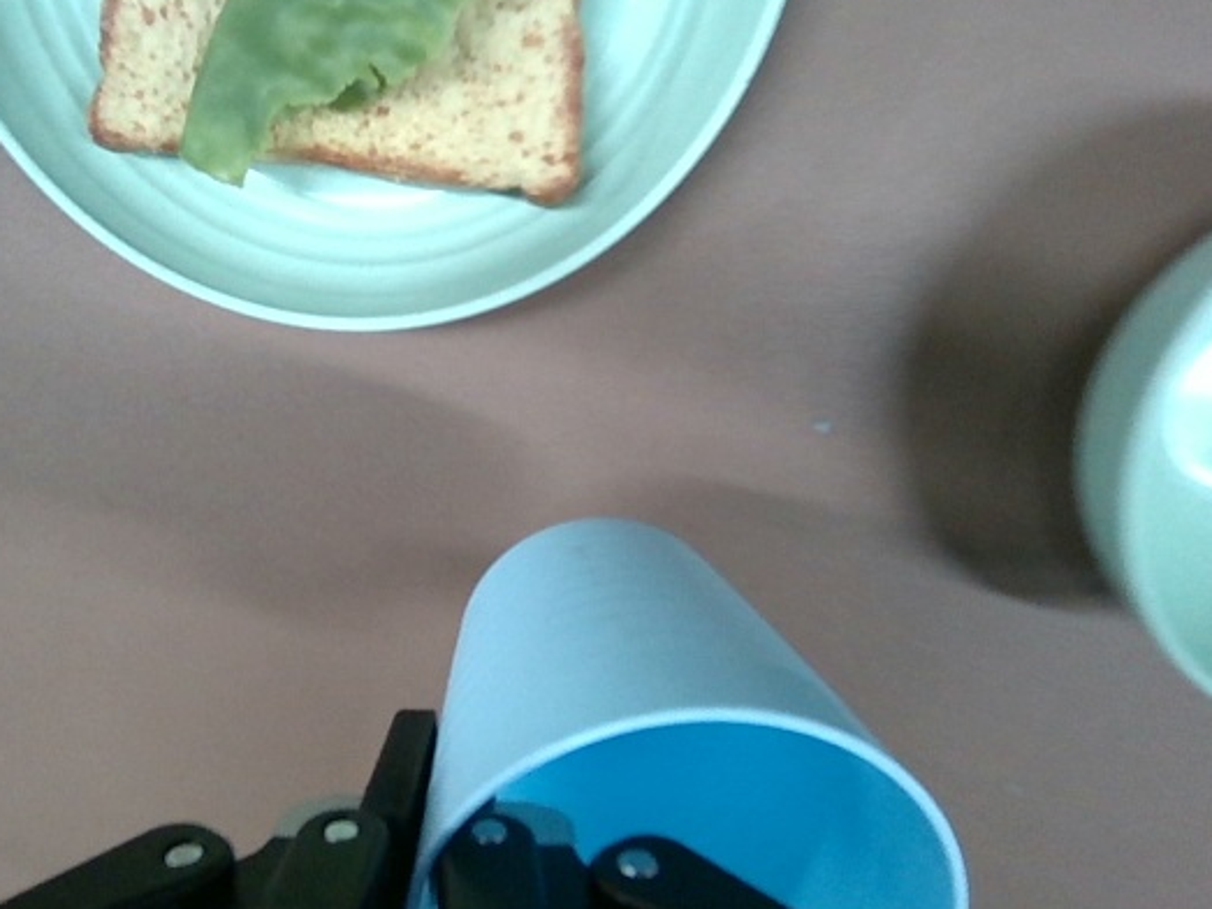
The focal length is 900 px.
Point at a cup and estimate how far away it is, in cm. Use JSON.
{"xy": [624, 696], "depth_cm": 11.4}
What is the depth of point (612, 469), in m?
0.250
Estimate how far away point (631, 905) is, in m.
0.104
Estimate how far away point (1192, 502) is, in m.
0.230
